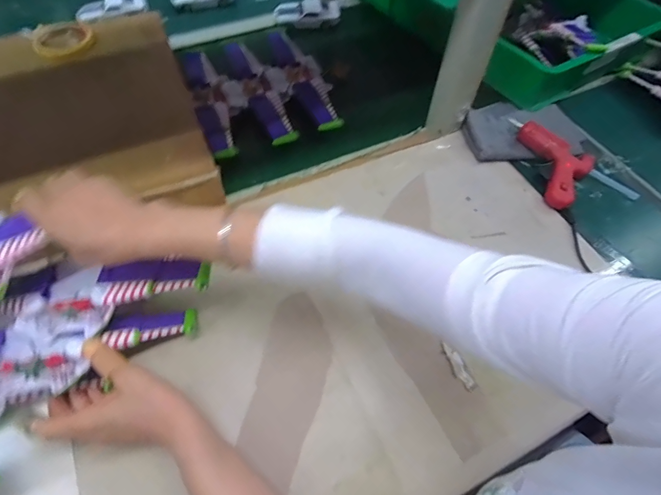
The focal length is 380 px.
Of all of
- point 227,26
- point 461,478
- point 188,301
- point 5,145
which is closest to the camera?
point 461,478

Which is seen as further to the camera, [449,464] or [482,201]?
[482,201]

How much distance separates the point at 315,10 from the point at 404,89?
258mm

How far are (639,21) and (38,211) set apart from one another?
106.7 cm

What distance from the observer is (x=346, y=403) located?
15.67 inches

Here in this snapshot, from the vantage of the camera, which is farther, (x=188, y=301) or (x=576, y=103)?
(x=576, y=103)

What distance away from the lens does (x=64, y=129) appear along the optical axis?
0.522 meters

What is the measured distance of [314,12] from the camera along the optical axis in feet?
2.551

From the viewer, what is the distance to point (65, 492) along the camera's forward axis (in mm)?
352

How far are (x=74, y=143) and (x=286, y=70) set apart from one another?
0.345 m

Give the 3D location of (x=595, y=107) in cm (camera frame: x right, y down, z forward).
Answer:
(46.1, -24.4, 66.7)

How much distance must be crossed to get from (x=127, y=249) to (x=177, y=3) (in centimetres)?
72.5

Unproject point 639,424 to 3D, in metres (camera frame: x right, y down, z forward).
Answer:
(0.147, 0.084, 0.182)

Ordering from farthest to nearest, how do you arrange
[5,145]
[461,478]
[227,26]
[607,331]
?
[227,26], [5,145], [461,478], [607,331]

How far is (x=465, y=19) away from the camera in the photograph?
0.477 meters

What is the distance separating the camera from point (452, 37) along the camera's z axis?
506 mm

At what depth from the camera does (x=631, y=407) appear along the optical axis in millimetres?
185

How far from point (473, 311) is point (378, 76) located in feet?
2.134

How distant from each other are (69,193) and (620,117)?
2.658ft

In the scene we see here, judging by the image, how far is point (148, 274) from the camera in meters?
0.387

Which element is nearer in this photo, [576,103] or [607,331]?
[607,331]

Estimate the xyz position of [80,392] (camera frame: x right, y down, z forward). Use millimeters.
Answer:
(-254, 148, 389)

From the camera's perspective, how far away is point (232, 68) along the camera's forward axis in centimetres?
67.5
